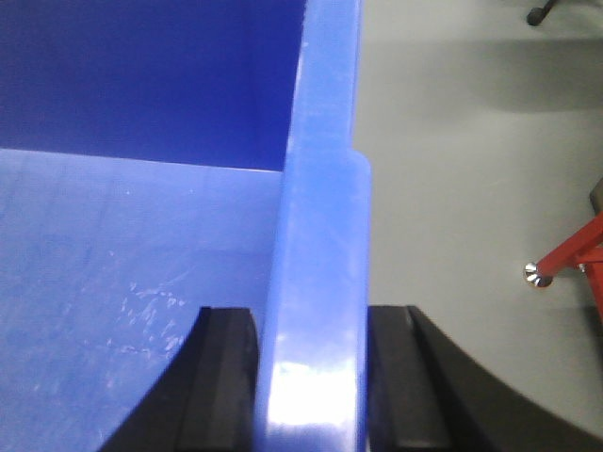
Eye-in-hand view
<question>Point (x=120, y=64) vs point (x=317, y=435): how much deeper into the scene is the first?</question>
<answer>13.3cm</answer>
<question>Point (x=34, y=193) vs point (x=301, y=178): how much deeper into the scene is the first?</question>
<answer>16.5cm</answer>
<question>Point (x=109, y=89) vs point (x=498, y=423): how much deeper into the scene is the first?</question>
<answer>17.6cm</answer>
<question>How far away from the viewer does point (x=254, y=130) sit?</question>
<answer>26.6cm</answer>
